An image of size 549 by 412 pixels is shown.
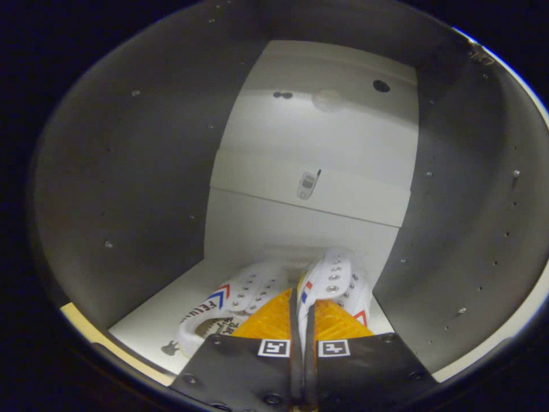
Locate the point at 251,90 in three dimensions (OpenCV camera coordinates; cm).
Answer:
(-5.3, -24.8, 28.7)

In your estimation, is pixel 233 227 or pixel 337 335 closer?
pixel 337 335

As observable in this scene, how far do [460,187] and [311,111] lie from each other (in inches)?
10.30

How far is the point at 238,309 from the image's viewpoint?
179mm

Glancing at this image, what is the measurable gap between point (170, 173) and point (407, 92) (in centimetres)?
44.6

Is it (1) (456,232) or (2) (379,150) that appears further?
(2) (379,150)

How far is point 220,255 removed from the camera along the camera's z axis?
329 millimetres

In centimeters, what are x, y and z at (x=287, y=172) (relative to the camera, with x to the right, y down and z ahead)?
(1.9, -6.0, 29.0)

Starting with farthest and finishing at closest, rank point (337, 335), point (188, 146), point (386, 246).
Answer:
point (386, 246) → point (188, 146) → point (337, 335)

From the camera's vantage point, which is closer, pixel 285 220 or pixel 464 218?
pixel 464 218

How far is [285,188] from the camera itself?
29.3 centimetres

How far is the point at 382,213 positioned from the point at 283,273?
0.646 ft

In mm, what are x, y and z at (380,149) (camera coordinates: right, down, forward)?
(170, -110, 260)

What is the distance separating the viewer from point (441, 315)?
0.096 meters

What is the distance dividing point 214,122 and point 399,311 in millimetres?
426

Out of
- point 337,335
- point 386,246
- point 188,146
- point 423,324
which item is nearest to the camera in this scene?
point 337,335

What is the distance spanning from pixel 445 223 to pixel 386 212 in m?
0.116

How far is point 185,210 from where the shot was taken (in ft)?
0.841

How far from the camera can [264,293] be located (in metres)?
0.218

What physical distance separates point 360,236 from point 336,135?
0.193 m

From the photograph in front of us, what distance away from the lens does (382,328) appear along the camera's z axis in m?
0.176

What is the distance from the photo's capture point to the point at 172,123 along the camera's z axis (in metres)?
0.173

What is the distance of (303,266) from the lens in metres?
0.301
